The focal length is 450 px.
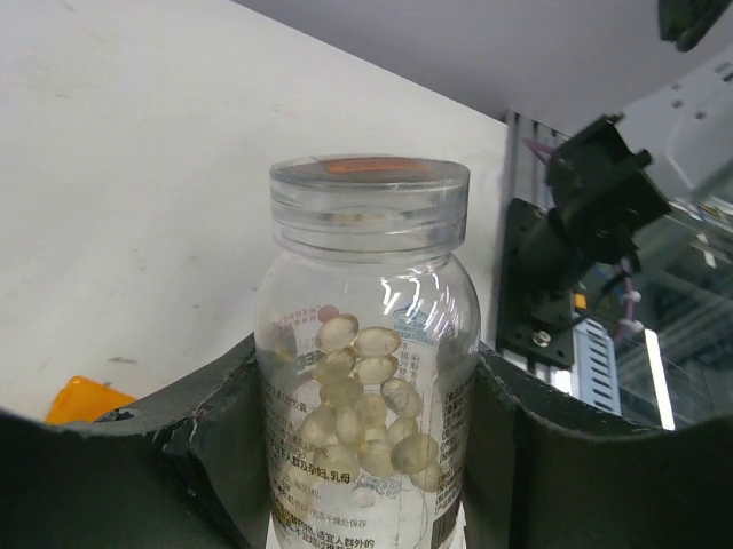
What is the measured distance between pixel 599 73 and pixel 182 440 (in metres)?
0.680

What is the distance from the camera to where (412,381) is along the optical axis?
84 mm

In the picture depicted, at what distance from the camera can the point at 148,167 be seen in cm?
36.8

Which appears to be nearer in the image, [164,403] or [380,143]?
[164,403]

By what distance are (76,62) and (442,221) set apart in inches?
19.01

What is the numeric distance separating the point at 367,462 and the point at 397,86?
0.567 meters

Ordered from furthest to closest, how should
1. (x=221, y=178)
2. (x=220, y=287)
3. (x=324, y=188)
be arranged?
(x=221, y=178)
(x=220, y=287)
(x=324, y=188)

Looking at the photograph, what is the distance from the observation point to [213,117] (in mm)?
431

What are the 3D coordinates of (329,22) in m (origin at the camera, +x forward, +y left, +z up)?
(0.613, 0.052, 0.353)

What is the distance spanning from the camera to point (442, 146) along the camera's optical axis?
522mm

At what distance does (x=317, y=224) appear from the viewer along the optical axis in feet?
0.254

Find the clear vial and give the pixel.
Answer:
(367, 378)

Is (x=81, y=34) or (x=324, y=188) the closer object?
(x=324, y=188)

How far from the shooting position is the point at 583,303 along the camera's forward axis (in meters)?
0.429

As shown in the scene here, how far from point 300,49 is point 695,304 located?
1.828 feet

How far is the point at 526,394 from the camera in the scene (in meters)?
0.086

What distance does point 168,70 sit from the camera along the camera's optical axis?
1.486ft

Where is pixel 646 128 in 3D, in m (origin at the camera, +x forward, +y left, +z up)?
(0.313, -0.197, 0.106)
